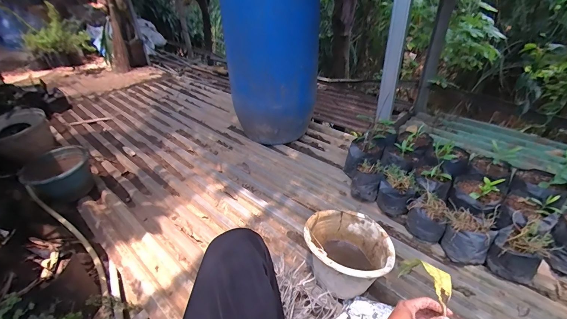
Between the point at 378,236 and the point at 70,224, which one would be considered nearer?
the point at 378,236

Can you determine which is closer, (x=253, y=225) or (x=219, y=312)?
(x=219, y=312)

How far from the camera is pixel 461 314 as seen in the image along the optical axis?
2.516 feet

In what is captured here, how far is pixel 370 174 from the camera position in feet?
3.747

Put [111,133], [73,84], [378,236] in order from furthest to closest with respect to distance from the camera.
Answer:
[73,84] → [111,133] → [378,236]

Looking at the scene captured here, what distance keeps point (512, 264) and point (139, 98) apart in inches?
88.94

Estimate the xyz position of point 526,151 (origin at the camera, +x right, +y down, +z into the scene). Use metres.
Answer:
(1.175, -0.036, 1.396)

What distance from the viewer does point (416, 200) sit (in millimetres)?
1012

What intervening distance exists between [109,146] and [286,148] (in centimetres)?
95.3

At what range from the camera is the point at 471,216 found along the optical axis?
924mm

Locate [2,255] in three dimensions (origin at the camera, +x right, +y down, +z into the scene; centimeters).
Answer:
(-79.5, 27.2, 80.4)

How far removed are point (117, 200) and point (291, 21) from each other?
1.079 meters

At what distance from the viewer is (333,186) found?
4.160ft

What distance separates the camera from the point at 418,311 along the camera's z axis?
0.534m

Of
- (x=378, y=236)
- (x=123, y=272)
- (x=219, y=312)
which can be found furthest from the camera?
(x=123, y=272)

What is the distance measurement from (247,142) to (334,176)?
0.520m

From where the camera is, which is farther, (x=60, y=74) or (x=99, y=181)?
(x=60, y=74)

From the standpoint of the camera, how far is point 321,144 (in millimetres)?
1555

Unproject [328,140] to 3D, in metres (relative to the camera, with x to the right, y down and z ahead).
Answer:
(0.246, -0.101, 1.572)

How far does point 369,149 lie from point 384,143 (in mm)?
69

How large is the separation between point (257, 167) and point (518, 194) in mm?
1001

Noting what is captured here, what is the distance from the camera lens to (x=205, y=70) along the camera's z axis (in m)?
2.594

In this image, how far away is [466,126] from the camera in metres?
1.645
